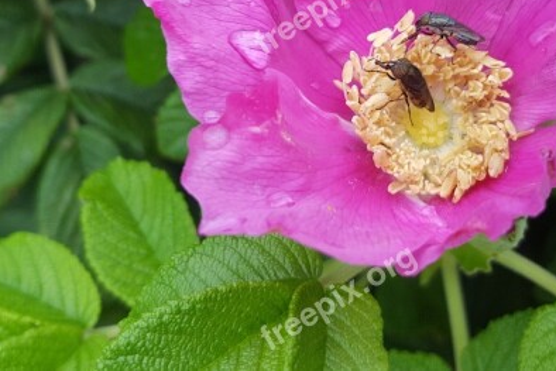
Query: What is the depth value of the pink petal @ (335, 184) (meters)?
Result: The depth is 0.245 m.
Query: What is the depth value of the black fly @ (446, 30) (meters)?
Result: The depth is 0.248 m.
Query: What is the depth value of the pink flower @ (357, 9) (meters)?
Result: The depth is 0.260 m.
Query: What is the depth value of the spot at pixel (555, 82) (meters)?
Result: The depth is 0.246 m.
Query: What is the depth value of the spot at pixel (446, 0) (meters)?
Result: The depth is 0.256 m.
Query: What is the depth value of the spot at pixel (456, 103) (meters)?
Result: The depth is 0.270 m.
